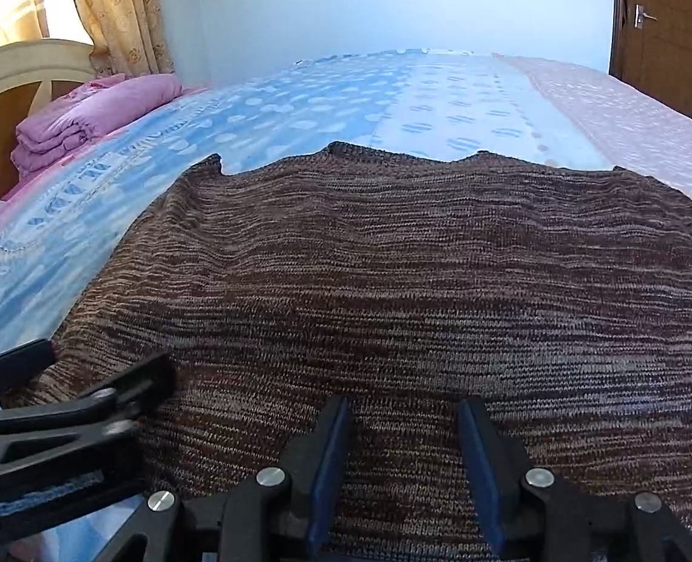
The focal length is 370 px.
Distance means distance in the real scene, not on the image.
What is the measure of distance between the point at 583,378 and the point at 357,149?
0.237 metres

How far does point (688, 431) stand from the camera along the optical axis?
3.14 inches

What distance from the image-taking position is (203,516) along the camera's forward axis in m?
0.064

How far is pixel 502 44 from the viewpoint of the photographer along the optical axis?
165.0 centimetres

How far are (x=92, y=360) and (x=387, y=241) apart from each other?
6.37 inches

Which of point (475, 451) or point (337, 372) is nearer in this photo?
point (475, 451)

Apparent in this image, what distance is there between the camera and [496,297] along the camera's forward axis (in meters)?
0.135

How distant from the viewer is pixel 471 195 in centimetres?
19.7

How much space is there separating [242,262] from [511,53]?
2.172 metres

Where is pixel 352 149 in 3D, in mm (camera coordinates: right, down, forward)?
(3, -104, 284)

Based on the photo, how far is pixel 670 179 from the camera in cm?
23.4

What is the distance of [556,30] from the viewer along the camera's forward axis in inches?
58.92

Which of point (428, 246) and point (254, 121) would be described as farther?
point (254, 121)

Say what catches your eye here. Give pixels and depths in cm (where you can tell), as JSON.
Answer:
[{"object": "brown striped knit sweater", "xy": [428, 287], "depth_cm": 14.6}, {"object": "brown door", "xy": [671, 2]}]

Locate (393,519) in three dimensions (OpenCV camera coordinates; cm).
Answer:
(1.1, 6.7, 8.9)

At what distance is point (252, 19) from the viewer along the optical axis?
5.999 feet

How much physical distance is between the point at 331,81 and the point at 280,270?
646 mm

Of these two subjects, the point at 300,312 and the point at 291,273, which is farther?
the point at 291,273
